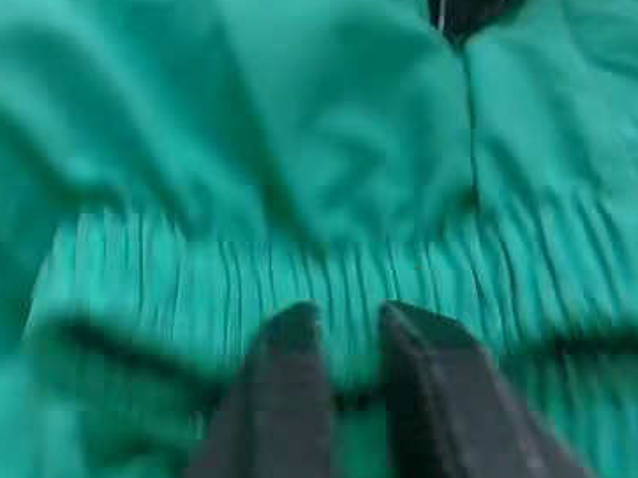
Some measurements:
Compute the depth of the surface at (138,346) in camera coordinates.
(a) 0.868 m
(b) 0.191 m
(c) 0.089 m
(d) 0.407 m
(c)
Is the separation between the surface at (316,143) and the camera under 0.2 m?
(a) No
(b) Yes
(b)
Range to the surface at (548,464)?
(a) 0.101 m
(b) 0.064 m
(b)
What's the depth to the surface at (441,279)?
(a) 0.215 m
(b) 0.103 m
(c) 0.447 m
(b)
